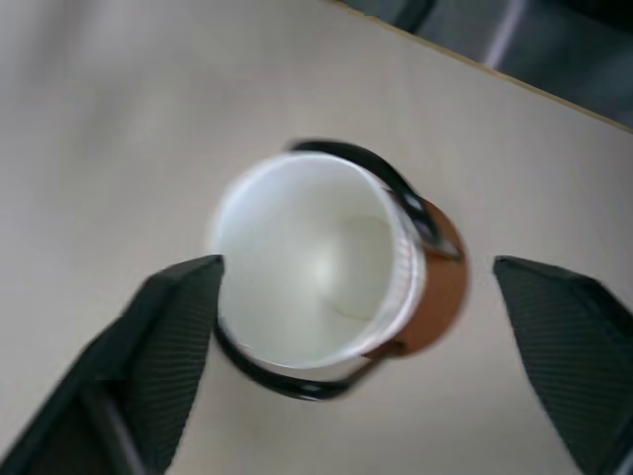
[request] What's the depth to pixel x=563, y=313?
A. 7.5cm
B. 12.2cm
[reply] A. 7.5cm
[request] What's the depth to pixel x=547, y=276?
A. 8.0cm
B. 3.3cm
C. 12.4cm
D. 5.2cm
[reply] A. 8.0cm
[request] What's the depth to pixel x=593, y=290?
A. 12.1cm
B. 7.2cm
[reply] B. 7.2cm
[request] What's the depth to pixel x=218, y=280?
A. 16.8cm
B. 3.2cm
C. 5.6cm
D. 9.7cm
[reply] D. 9.7cm
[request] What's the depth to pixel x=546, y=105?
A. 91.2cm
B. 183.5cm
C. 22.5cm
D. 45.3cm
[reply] C. 22.5cm
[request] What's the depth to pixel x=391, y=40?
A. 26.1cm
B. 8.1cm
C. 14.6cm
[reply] A. 26.1cm
